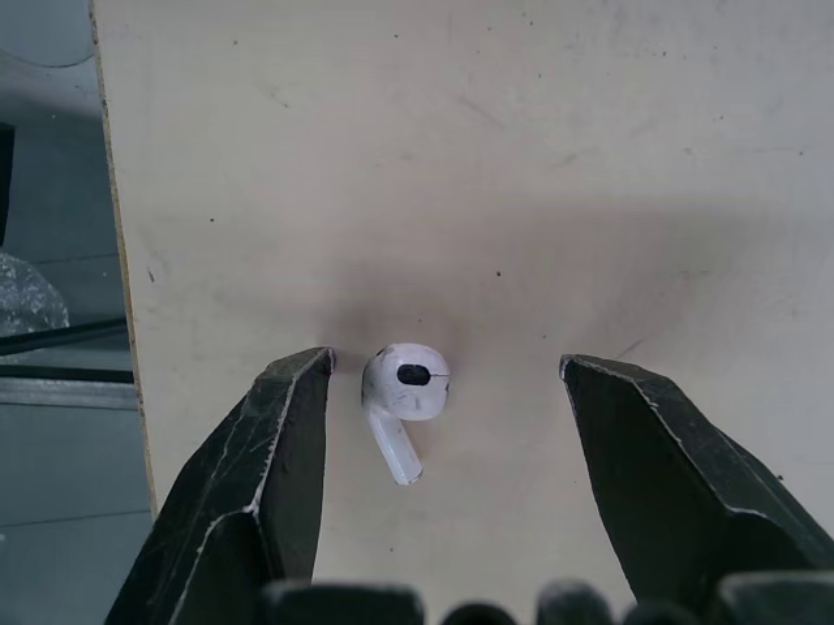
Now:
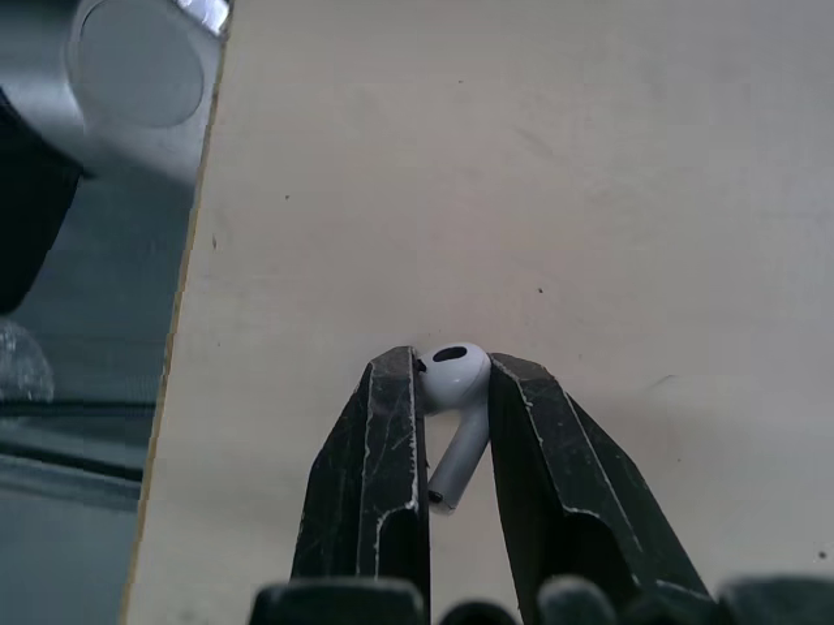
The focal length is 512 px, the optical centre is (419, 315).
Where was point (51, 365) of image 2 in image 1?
[57, 288]
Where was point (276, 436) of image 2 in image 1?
hidden
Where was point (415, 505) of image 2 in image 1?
on the gripper
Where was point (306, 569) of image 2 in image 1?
on the gripper
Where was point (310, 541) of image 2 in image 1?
on the gripper
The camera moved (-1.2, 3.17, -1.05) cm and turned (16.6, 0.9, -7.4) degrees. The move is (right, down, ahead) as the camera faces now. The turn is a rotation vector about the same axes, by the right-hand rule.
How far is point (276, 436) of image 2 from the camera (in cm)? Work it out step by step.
Match in image 1: hidden, so can't triangulate
Depth ≈ 10.0 cm
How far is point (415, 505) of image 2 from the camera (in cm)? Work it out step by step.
Match in image 1: it moves with the camera, so can't triangulate
Depth ≈ 5.9 cm
